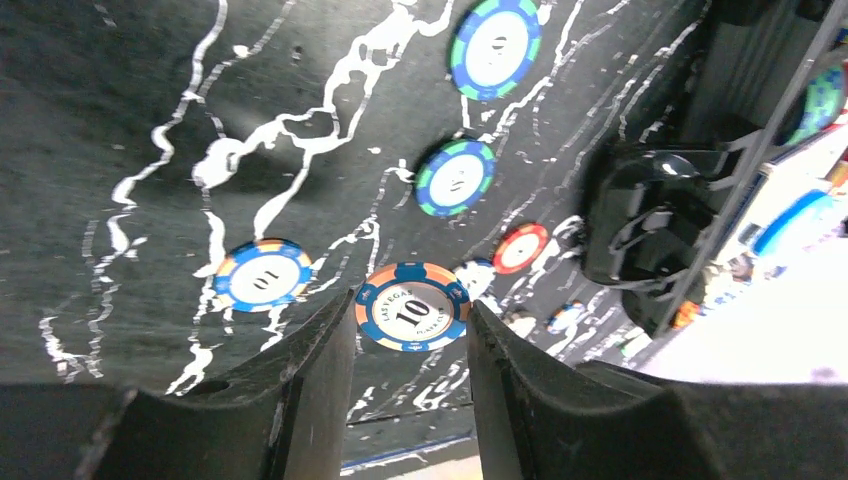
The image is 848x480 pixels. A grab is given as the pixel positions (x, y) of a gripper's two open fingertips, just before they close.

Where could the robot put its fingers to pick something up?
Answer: [[402, 221], [503, 126]]

